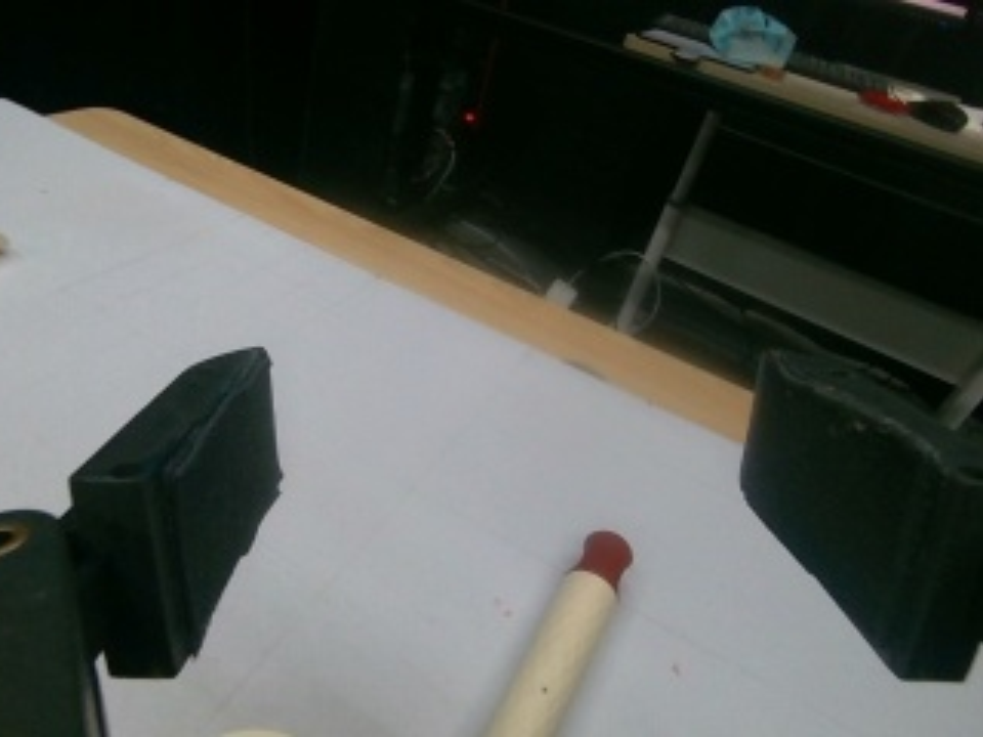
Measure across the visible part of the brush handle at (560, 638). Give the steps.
True size ≈ 2.1 cm
Endpoints: (539, 628), (591, 654)
Apparent size = √((591 - 539)² + (654 - 628)²) = 58 px
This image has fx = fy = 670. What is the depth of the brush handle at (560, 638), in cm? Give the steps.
Distance from the camera = focal length × true size / apparent size = 670 × 2.1 / 58 = 24.3 cm
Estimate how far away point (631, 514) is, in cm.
33.2
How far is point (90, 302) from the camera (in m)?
0.38
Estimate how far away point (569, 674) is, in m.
0.24
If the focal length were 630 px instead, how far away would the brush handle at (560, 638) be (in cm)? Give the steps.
Distance from the camera = focal length × true size / apparent size = 630 × 2.1 / 58 = 22.8 cm
